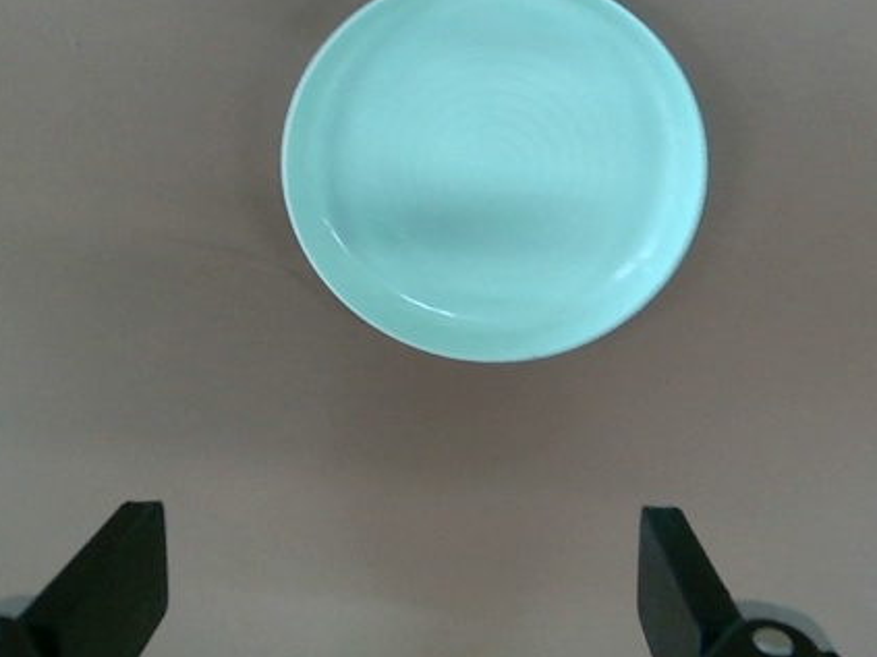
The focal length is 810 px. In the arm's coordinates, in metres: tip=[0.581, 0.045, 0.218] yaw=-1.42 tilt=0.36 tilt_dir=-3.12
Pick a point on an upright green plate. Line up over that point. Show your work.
Upright green plate: pixel (494, 162)
Going straight down, the gripper lands at: (455, 148)
Gap right in the picture ≈ 0.018 m
Gap up in the picture ≈ -0.007 m
Picture right, in the arm's axes = (cos(yaw), sin(yaw)) = (cos(-1.42), sin(-1.42)) = (0.150, -0.989)
Picture up, in the arm's axes = (-sin(yaw), cos(yaw)) = (0.989, 0.150)
Move = gap right · picture right + gap up · picture up = 0.018 · (0.150, -0.989) + (-0.007) · (0.989, 0.150) = (-0.004, -0.019) m
Target = tip + move = (0.581, 0.045) + (-0.004, -0.019) = (0.577, 0.026) m
Length of the move = √((-0.004)² + (-0.019)²) = 0.019 m
Lined up already (within 0.02 m)? 0.019 < 0.02, so yes
